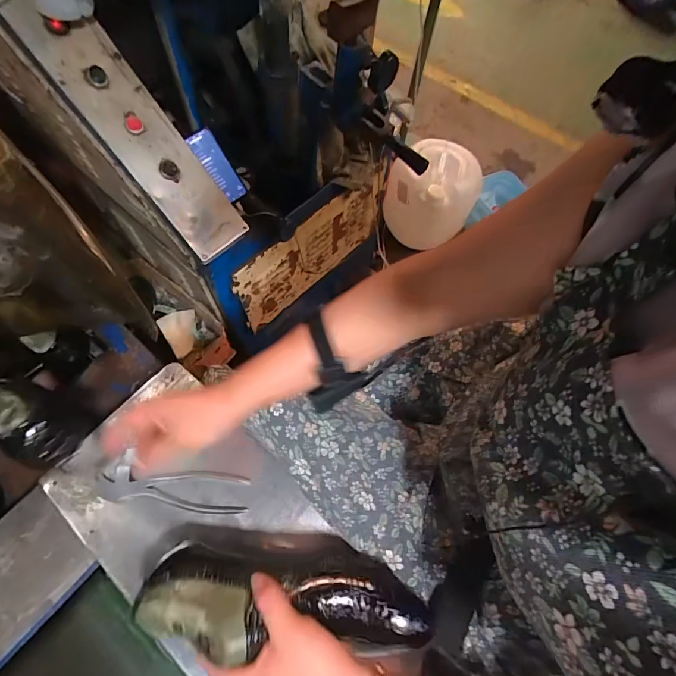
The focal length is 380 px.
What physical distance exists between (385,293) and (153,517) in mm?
390

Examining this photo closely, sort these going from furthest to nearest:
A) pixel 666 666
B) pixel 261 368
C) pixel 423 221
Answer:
1. pixel 423 221
2. pixel 261 368
3. pixel 666 666

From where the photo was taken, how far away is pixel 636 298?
0.679ft

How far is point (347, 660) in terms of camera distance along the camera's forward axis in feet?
1.086

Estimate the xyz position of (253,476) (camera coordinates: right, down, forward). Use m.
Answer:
(-0.109, 0.179, 0.494)

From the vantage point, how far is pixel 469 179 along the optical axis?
139.6 centimetres

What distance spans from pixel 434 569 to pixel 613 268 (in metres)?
0.338

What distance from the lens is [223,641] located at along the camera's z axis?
0.337 m

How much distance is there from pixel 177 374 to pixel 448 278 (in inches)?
16.24

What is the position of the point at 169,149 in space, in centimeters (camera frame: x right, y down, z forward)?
(-32.8, -36.7, 74.7)

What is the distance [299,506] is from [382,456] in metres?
0.124

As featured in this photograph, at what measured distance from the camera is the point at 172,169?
2.441 ft

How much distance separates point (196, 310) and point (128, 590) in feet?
2.524

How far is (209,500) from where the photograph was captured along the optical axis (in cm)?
48.7

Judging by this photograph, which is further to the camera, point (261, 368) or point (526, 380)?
point (261, 368)

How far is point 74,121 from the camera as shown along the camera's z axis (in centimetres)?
70.5

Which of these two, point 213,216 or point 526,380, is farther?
point 213,216

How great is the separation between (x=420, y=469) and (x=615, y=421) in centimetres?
28.6

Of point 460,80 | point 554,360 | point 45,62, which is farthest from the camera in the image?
point 460,80

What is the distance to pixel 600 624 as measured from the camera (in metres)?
0.195

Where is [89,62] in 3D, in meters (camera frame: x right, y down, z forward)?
(-0.431, -0.477, 0.667)

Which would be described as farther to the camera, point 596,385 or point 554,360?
point 554,360

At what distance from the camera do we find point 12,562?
458 millimetres
